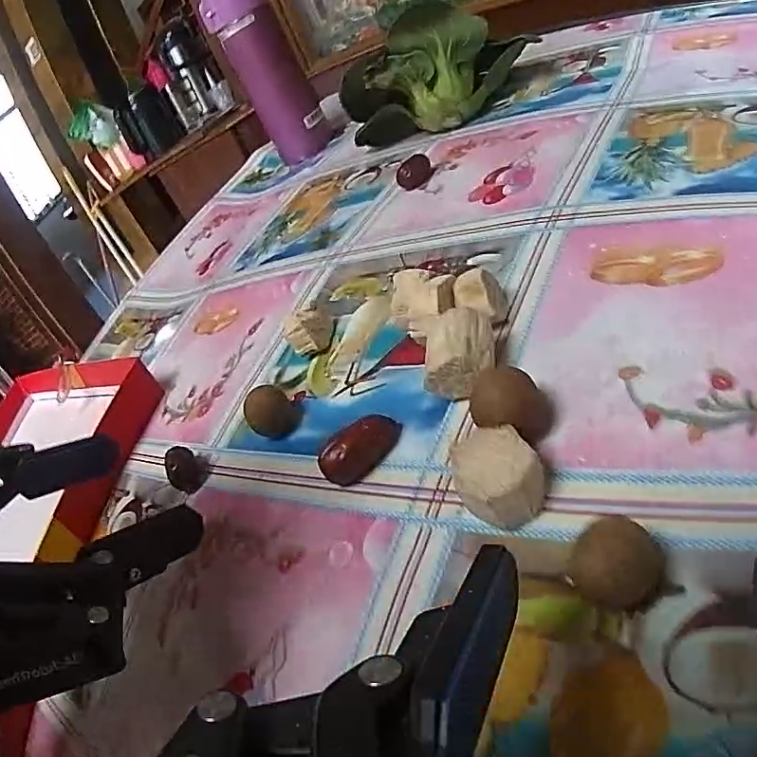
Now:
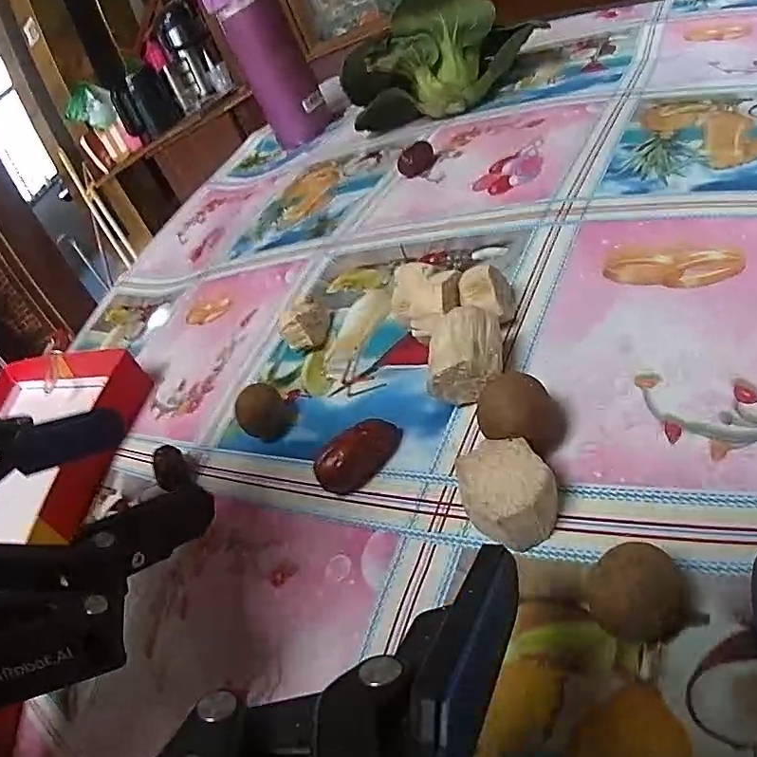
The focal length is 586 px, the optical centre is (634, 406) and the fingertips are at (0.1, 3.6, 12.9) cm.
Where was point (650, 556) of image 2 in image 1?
[631, 534]
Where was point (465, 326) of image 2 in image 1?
[458, 325]
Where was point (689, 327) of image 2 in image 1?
[670, 323]
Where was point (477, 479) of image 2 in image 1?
[469, 464]
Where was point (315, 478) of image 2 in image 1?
[320, 471]
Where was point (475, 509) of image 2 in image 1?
[468, 492]
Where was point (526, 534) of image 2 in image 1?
[514, 513]
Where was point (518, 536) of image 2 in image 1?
[506, 515]
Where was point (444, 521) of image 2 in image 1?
[440, 506]
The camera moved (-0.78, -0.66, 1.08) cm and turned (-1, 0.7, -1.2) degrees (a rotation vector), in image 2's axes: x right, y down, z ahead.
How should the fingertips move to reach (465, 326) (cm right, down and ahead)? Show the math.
In image 1: (458, 325)
Lens distortion: small
Corrected for the turn = (458, 325) rotated by (1, -0.7, 1.2) degrees = (452, 310)
Disparity in y = 310 - 326 = -16 px
Pixels from centre = 310 - 406 = -96 px
Depth = (focal length · move down - pixels from centre · move ahead) / disparity = (586 · (-0.66) - (-96) · 1.08) / (-16) = (-386.76 - (-103.68)) / (-16) = -283.08 / (-16) = 17.7 cm
Right of the camera ≈ -5.3 cm
Down from the camera ≈ -2.5 cm
From the fingertips = (right, down, depth) - fingertips = (-5.3, -2.5, 17.7) - (0.1, 3.6, 12.9) = (-5.4, -6.1, 4.8) cm
Is that point where the fingertips would close? no
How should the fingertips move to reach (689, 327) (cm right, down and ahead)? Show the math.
In image 1: (670, 323)
Lens distortion: small
Corrected for the turn = (670, 323) rotated by (1, -0.7, 1.2) degrees = (665, 313)
Disparity in x = 665 - 689 = -24 px
Pixels from centre = 665 - 634 = 31 px
Depth = (focal length · move right - pixels from centre · move ahead) / disparity = (586 · (-0.78) - 31 · 1.08) / (-24) = (-457.08 - 33.48) / (-24) = -490.56 / (-24) = 20.4 cm
Right of the camera = (x - centre x) · depth / focal length = (689 - 634) · 20.4 / 586 = 1.9 cm
Down from the camera = (y - centre y) · depth / focal length = (327 - 406) · 20.4 / 586 = -2.8 cm
From the fingertips = (right, down, depth) - fingertips = (1.9, -2.8, 20.4) - (0.1, 3.6, 12.9) = (1.8, -6.4, 7.5) cm
Is that point where the fingertips would close? no
